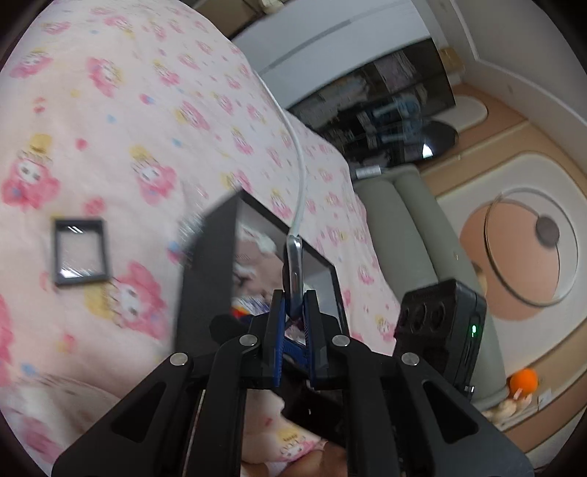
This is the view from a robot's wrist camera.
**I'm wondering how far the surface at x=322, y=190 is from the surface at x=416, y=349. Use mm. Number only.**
853

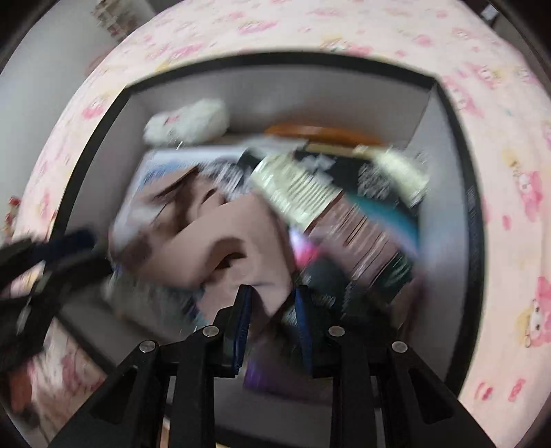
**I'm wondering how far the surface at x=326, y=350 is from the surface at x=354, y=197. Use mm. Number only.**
102

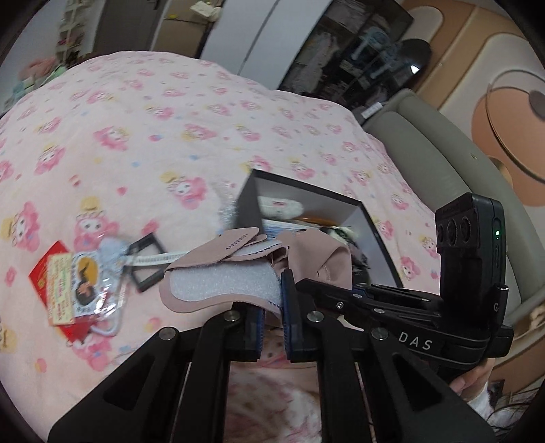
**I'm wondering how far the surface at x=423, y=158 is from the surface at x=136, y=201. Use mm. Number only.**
1244

